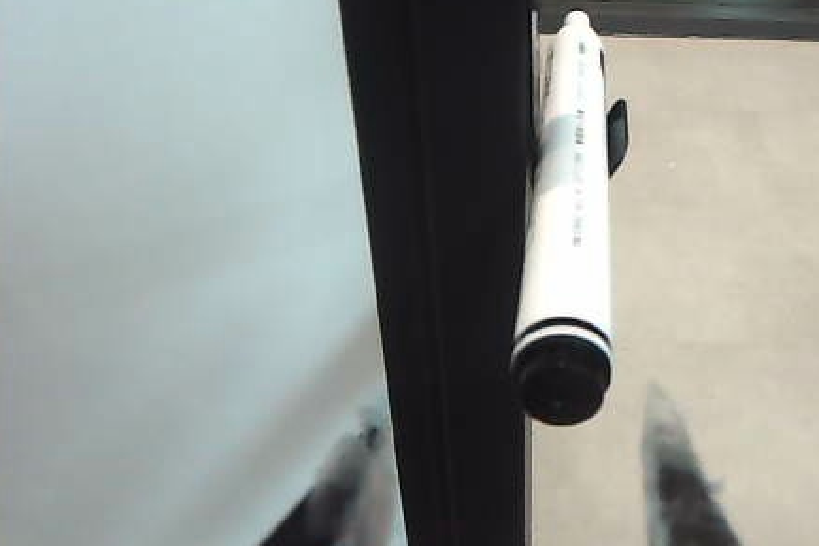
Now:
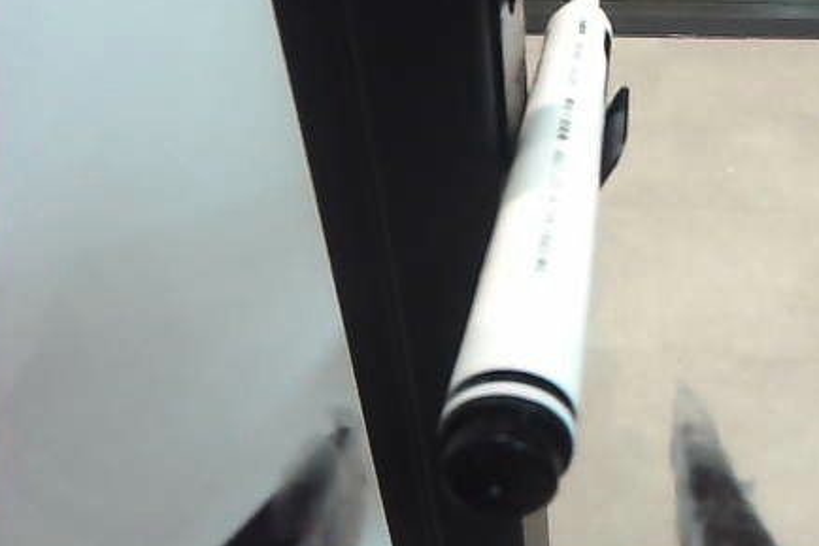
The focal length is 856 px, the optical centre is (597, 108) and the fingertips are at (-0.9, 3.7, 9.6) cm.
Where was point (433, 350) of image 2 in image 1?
[463, 346]
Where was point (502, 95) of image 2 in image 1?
[532, 112]
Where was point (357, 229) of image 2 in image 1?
[399, 223]
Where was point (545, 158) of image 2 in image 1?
[568, 159]
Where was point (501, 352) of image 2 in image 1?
[554, 305]
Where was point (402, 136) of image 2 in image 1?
[452, 145]
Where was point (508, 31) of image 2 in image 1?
[535, 58]
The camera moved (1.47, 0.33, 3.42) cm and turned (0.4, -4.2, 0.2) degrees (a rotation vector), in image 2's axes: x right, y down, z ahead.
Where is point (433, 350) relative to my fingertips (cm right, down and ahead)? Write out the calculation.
Match in image 1: (463, 346)
Lens distortion: small
With the camera's turn undone = (463, 346) rotated by (-0.4, 4.2, -0.2) degrees = (527, 351)
Disparity in x = 527 - 433 = 94 px
Pixels from centre = 527 - 597 = -70 px
Depth = (focal length * move right - pixels from centre * move ahead) / disparity = (856 * 1.47 - (-70) * 3.42) / 94 = (1258.32 - (-239.4)) / 94 = 1497.72 / 94 = 15.9 cm
Right of the camera = (x - centre x) * depth / focal length = (433 - 597) * 15.9 / 856 = -3.0 cm
Down from the camera = (y - centre y) * depth / focal length = (350 - 108) * 15.9 / 856 = 4.5 cm
Offset = (right, down, depth) - fingertips = (-3.0, 4.5, 15.9) - (-0.9, 3.7, 9.6) = (-2.1, 0.8, 6.3) cm
Between the fingers? no
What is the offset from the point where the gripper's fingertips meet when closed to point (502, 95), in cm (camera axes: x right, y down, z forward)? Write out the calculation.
Match in image 1: (532, 112)
Lens distortion: small
With the camera's turn undone = (532, 112) rotated by (-0.4, 4.2, -0.2) degrees = (595, 118)
Disparity in x = 595 - 502 = 93 px
Pixels from centre = 595 - 597 = -2 px
Depth = (focal length * move right - pixels from centre * move ahead) / disparity = (856 * 1.47 - (-2) * 3.42) / 93 = (1258.32 - (-6.84)) / 93 = 1265.16 / 93 = 13.6 cm
Right of the camera = (x - centre x) * depth / focal length = (502 - 597) * 13.6 / 856 = -1.5 cm
Down from the camera = (y - centre y) * depth / focal length = (95 - 108) * 13.6 / 856 = -0.2 cm
Offset = (right, down, depth) - fingertips = (-1.5, -0.2, 13.6) - (-0.9, 3.7, 9.6) = (-0.6, -3.9, 4.0) cm
Between the fingers? no
